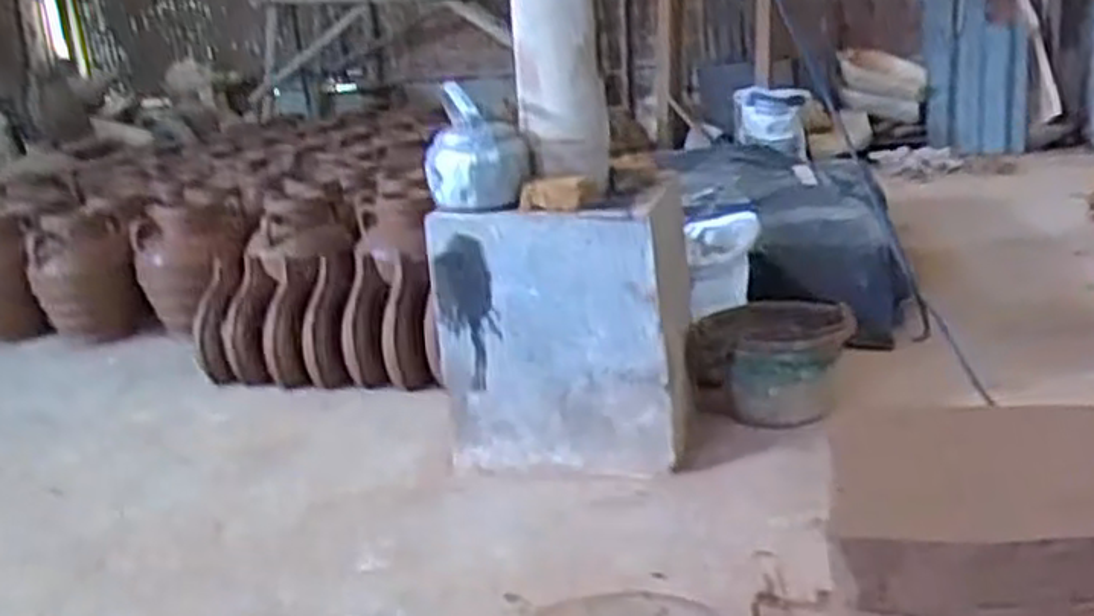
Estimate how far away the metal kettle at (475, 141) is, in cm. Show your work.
Opposite edges: (455, 81), (455, 210)
True span ≈ 20.2 cm
Span in the image = 210 - 81 = 129 px
Focal length ≈ 1020 px
Depth = focal length × true span / span in the image = 1020 × 20.2 / 129 = 159.7 cm
